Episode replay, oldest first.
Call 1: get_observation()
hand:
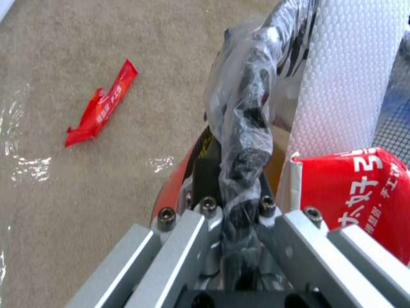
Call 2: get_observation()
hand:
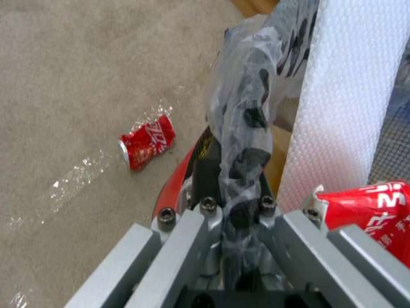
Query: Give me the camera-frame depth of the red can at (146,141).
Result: 47.1 cm
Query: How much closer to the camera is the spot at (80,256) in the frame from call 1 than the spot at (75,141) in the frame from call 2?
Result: 6.2 cm
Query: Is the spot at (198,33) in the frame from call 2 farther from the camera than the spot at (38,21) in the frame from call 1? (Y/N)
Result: Y
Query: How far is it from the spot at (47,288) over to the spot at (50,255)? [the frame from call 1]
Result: 4.1 cm
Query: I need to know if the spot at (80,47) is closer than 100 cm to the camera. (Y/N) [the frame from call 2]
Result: Y
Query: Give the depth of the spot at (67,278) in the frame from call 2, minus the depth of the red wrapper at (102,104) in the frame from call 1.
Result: -10.3 cm
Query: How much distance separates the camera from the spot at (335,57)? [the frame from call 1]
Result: 11.2 cm
